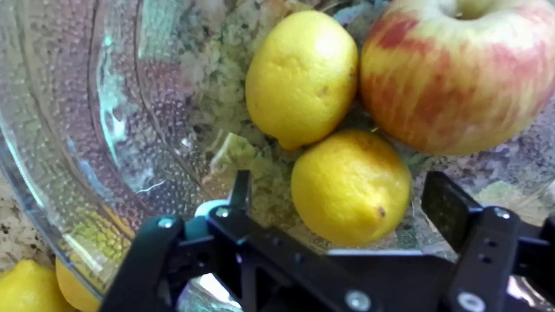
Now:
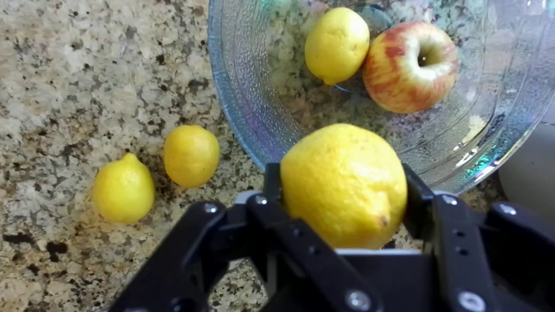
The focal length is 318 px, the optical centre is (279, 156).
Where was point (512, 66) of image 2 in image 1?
out of view
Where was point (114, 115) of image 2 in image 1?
[5, 200]
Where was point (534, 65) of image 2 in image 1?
out of view
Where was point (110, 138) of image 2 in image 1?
[8, 228]
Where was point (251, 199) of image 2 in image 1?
on the gripper
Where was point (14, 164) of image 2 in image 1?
out of view
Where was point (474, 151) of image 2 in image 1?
out of view
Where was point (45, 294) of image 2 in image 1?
out of view
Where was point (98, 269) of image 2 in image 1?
out of view
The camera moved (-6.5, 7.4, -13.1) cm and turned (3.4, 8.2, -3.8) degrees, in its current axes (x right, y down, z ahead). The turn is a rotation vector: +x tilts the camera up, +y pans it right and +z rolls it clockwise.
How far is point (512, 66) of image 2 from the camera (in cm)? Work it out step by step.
Match in image 1: out of view, so can't triangulate
Depth by eye ~ 31.5 cm
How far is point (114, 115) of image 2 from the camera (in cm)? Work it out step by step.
Match in image 1: (5, 200)
Lens distortion: small
Without the rotation = (5, 200) rotated by (-3.4, -8.2, 3.8) degrees = (-93, 205)
Parallax in x = -93 - 114 = -207 px
Pixels from centre = -93 - 279 = -372 px
Depth = (focal length * move right - pixels from centre * move ahead) / parallax = (318 * (-6.5) - (-372) * (-13.1)) / (-207) = (-2067 - 4873.2) / (-207) = -6940.2 / (-207) = 33.5 cm
